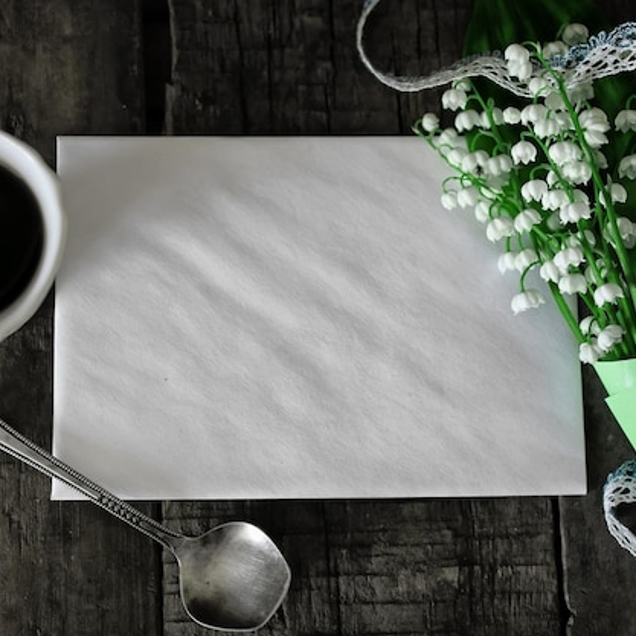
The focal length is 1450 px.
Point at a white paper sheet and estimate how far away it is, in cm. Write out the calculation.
Location: (295, 330)
Opposite edges: (66, 266), (578, 403)
Size in pixels = √((578 − 66)² + (403 − 266)²) = 530 px
Physical size ≈ 17.8 cm
Depth = focal length × physical size / size in pixels = 1450 × 17.8 / 530 = 48.7 cm
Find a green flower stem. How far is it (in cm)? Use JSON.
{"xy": [616, 241], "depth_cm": 45.5}
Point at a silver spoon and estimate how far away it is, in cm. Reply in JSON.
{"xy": [205, 560], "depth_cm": 48.4}
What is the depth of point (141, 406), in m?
0.484
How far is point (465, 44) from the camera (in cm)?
49.4
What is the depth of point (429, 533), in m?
0.491
